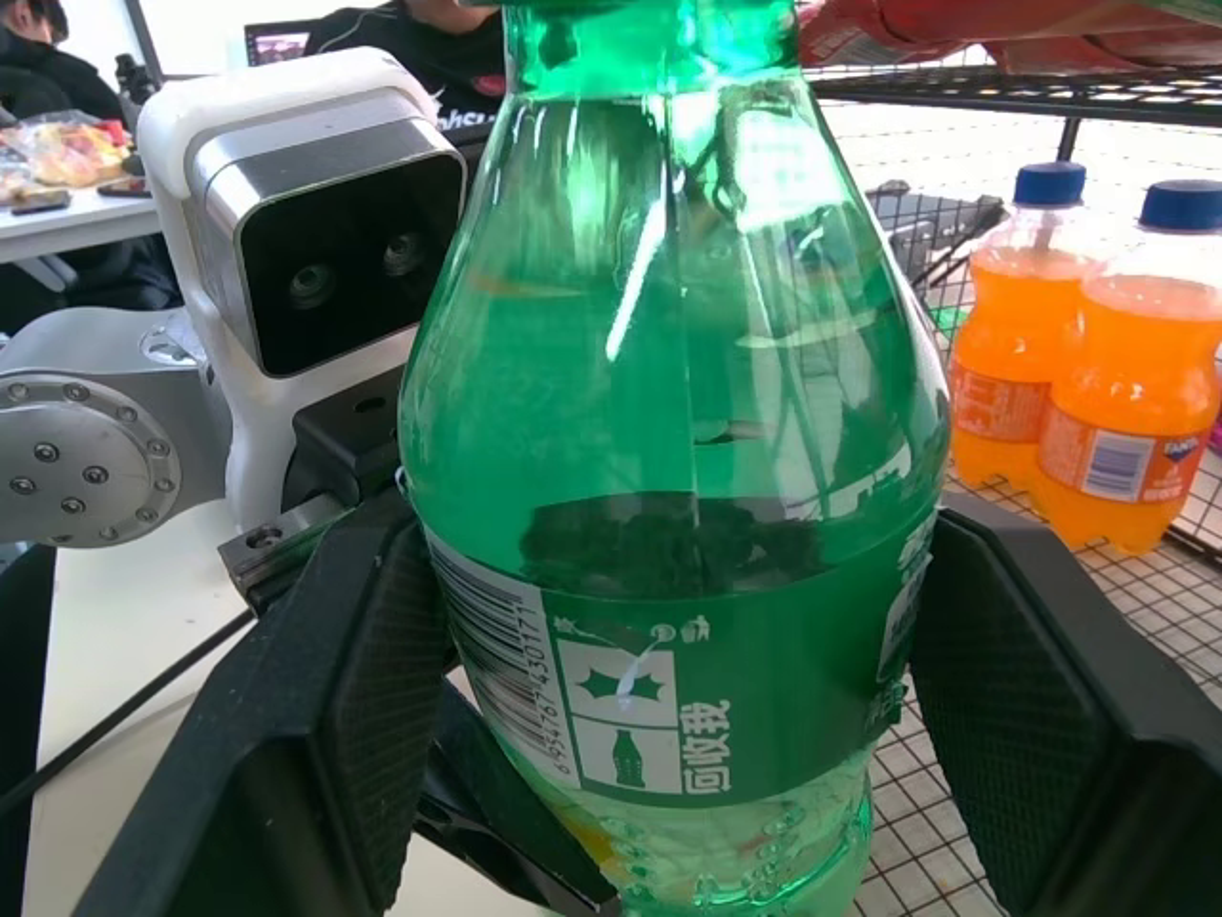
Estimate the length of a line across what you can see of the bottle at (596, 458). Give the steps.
Physical span ≈ 5.1 cm
Opposite edges: (403, 458), (944, 458)
Span in the image = 944 − 403 = 541 px
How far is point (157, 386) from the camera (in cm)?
19.2
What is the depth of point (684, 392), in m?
0.063
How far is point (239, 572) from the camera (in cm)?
12.5
